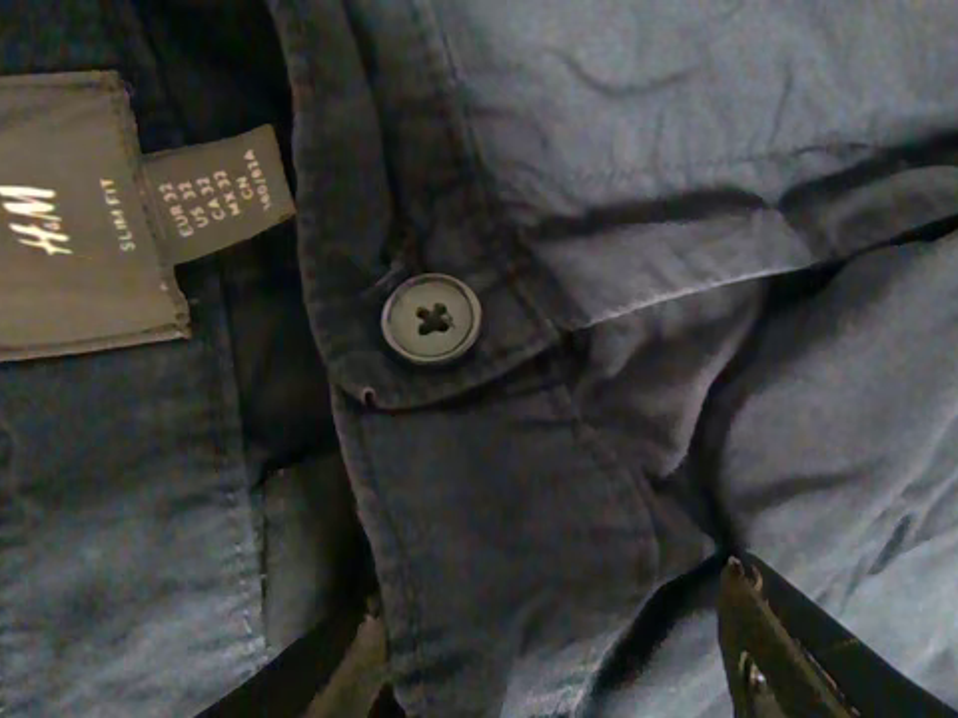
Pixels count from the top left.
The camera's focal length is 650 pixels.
How much distance separates the camera from the button at pixel <434, 316>? A rough figure will do. Answer: 11 cm
aim check on the brand label at pixel <42, 230>, tolerance 5 cm Answer: no
how much do i slide the jaws over and up or down so they're lined up on the button at pixel <434, 316>
A rough figure will do. Answer: left: 2 cm, then up: 3 cm
